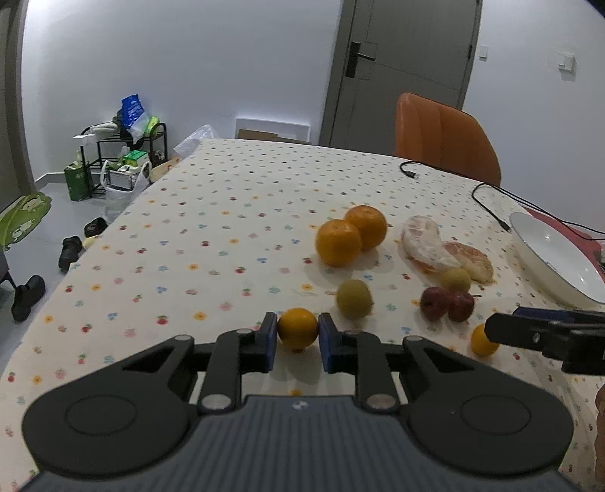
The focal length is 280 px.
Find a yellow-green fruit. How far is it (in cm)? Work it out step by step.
Location: (354, 296)
Edge pixels: (349, 280), (358, 318)
Size in pixels = √((358 - 349)² + (318 - 280)²) = 39 px
Actual size ≈ 2.7 cm
Distance from the camera = focal length × actual size / size in pixels = 280 × 2.7 / 39 = 19.4 cm
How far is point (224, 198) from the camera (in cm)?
30.4
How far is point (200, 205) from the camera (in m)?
0.285
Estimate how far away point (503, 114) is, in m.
1.061
